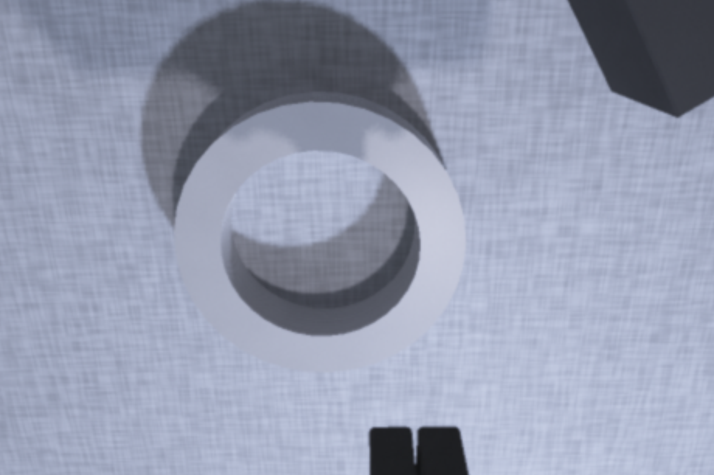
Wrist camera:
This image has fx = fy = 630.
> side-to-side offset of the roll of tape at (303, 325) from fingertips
left: 0.036 meters
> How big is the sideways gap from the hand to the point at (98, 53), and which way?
left: 0.110 meters
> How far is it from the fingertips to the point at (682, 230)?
0.184 meters
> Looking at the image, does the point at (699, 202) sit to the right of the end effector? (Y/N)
Y
